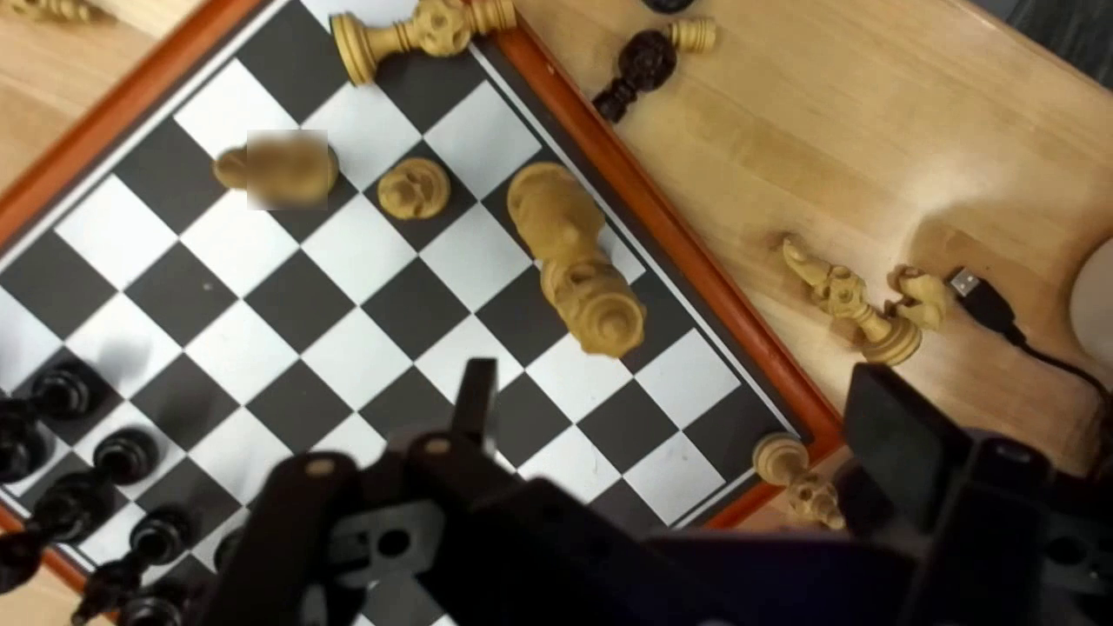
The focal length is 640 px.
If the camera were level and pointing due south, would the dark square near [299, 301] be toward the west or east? East
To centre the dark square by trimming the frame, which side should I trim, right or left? Right
